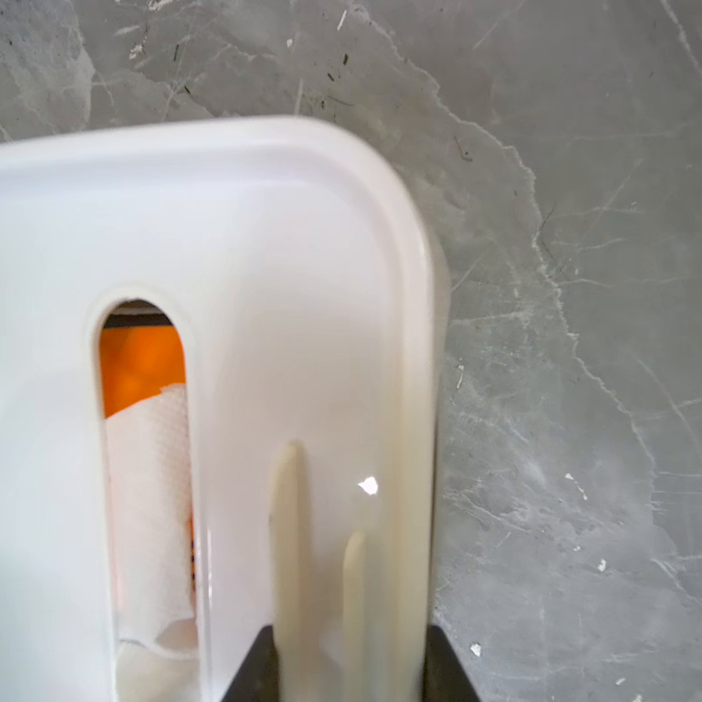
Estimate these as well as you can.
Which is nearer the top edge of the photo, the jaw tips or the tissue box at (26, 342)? The tissue box at (26, 342).
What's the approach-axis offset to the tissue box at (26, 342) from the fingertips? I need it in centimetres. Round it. Around 3 cm.
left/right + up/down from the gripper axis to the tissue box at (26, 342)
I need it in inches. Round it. Left: 3 in, up: 2 in.
